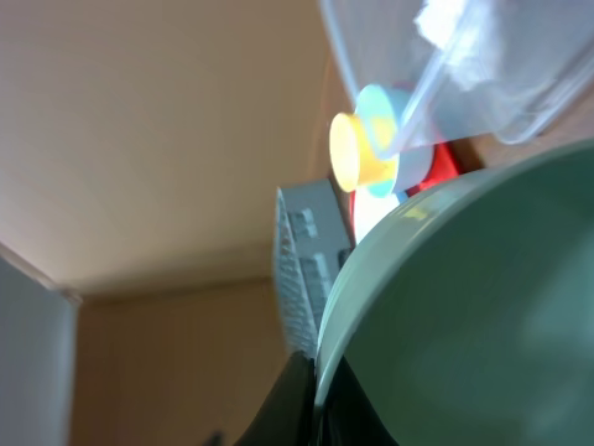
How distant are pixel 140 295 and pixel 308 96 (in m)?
0.854

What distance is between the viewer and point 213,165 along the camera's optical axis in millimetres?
852

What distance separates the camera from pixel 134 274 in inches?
46.54

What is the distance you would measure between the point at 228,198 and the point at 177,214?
0.424ft

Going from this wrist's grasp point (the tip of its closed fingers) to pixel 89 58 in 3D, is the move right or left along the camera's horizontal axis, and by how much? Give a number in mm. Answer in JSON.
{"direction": "left", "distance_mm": 306}

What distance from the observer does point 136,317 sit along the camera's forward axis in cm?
121.6

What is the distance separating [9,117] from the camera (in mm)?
658

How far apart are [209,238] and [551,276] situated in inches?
40.00

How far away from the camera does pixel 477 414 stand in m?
0.139

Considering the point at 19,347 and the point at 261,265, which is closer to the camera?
the point at 19,347

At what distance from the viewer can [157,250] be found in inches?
43.26

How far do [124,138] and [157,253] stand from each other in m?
0.444

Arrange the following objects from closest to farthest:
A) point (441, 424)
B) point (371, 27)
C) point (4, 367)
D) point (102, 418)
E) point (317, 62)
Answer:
1. point (441, 424)
2. point (371, 27)
3. point (317, 62)
4. point (4, 367)
5. point (102, 418)

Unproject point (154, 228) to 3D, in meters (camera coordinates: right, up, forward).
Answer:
(-0.350, -0.014, 1.004)

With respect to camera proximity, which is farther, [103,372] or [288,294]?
[103,372]

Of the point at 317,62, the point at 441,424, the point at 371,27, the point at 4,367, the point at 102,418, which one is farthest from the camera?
the point at 102,418

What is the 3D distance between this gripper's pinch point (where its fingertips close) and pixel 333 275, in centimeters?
60.4

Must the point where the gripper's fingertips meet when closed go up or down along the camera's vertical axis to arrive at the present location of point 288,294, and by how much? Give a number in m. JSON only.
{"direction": "down", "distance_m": 0.147}

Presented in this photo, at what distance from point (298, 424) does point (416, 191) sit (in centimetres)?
39.0

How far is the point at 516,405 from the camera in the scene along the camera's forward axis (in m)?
0.136

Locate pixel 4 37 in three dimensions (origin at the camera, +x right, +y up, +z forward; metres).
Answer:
(-0.389, 0.246, 0.549)

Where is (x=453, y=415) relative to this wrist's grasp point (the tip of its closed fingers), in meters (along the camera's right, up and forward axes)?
(0.051, -0.034, 0.044)

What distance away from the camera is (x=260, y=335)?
1.201 m

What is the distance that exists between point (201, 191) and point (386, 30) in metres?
0.666

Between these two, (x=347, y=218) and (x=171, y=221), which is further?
(x=171, y=221)

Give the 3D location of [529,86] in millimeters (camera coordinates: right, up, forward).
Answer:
(153, 90, 255)

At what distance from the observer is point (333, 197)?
76.9cm
